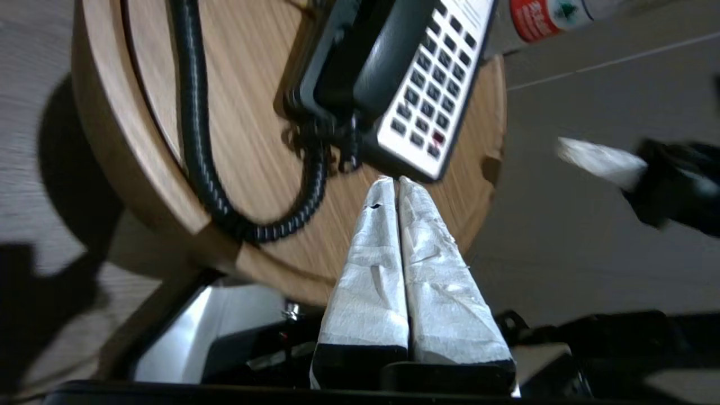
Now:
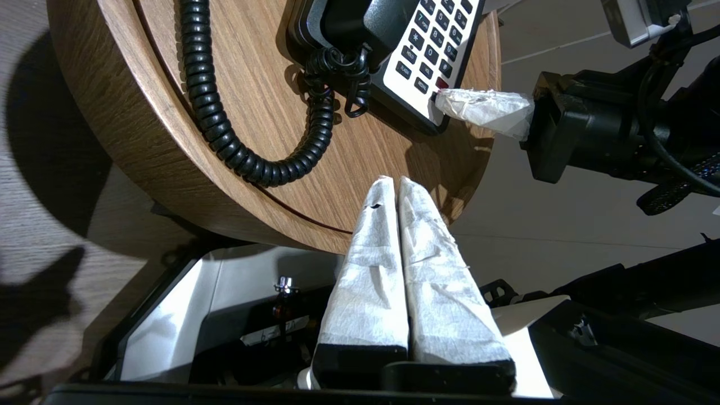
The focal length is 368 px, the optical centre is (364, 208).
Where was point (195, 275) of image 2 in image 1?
[204, 300]
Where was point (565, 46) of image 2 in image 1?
[581, 73]
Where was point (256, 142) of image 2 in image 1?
[251, 203]
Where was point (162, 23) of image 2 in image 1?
[163, 100]
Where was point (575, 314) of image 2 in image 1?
[571, 369]
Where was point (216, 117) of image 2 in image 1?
[211, 183]
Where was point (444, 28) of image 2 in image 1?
[441, 82]
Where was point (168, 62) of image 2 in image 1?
[169, 134]
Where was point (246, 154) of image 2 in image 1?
[240, 217]
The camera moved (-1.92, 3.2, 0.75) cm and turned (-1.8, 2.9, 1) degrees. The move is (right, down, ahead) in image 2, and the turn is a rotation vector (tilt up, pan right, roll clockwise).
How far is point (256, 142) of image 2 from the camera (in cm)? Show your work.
In image 1: (251, 203)
Lens distortion: small
With the camera's turn undone = (251, 203) rotated by (1.8, -2.9, -1) degrees = (230, 193)
Disparity in y = 193 - 142 = 51 px
Pixels from centre = 193 - 208 = -15 px
Depth = (focal length * move down - pixels from centre * move ahead) / disparity = (368 * 3.2 - (-15) * 0.75) / 51 = (1177.6 - (-11.25)) / 51 = 1188.85 / 51 = 23.3 cm
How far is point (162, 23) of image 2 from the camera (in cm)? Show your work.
In image 1: (163, 100)
Lens distortion: small
With the camera's turn undone = (163, 100) rotated by (1.8, -2.9, -1) degrees = (134, 88)
Disparity in y = 88 - 23 = 65 px
Pixels from centre = 88 - 208 = -120 px
Depth = (focal length * move down - pixels from centre * move ahead) / disparity = (368 * 3.2 - (-120) * 0.75) / 65 = (1177.6 - (-90)) / 65 = 1267.6 / 65 = 19.5 cm
